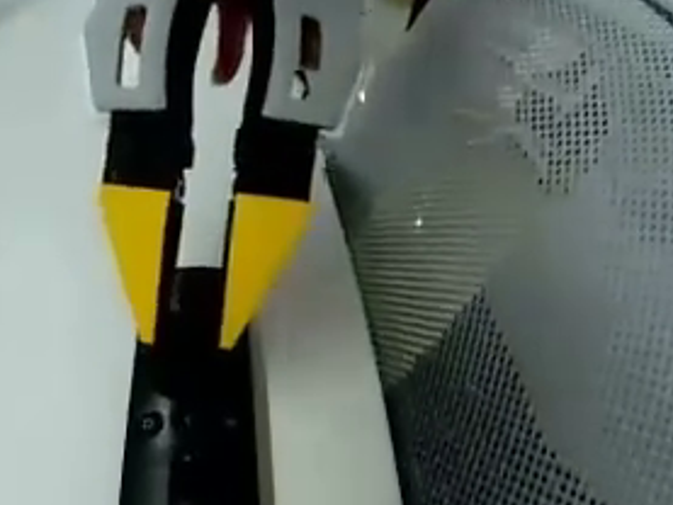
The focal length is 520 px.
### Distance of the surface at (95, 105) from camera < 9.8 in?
Yes

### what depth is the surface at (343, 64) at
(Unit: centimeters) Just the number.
14.7

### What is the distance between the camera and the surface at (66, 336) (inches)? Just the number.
6.5

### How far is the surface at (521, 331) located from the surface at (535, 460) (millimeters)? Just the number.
46

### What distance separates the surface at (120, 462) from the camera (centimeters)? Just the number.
13.3

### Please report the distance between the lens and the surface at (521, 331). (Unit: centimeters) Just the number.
17.8

